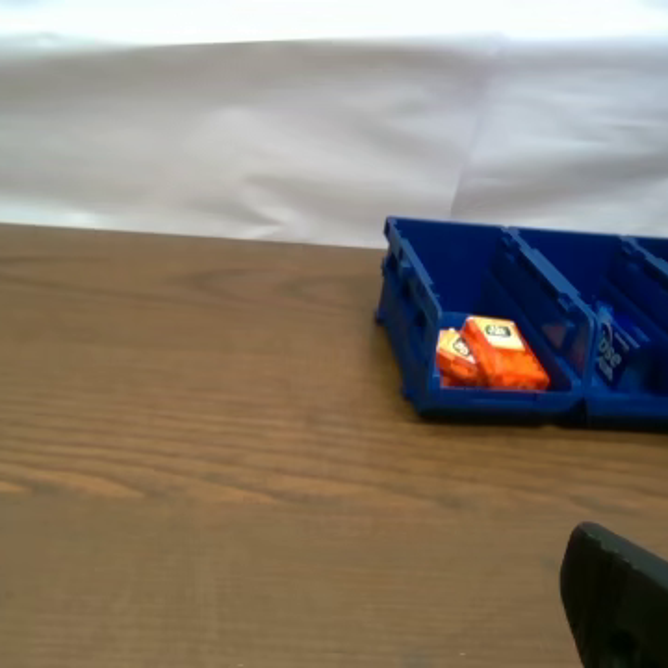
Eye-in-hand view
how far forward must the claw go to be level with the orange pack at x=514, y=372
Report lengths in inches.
10.5 in
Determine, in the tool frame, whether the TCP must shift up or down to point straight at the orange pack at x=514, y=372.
down
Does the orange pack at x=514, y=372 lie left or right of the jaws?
right
